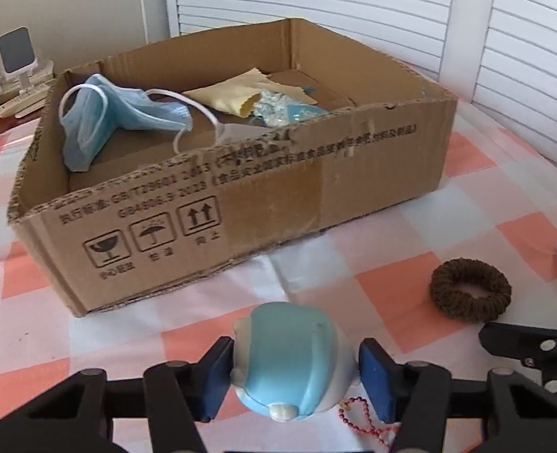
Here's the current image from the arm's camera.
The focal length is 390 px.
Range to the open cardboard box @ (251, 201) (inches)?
Estimated at 7.8 in.
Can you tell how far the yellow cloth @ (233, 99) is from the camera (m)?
Maybe 0.305 m.
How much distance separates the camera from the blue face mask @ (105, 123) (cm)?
The depth is 28.3 cm.
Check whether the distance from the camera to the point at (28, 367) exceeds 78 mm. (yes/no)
Yes
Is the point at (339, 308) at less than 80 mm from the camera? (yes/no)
No
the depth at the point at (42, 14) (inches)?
Approximately 27.1 in.
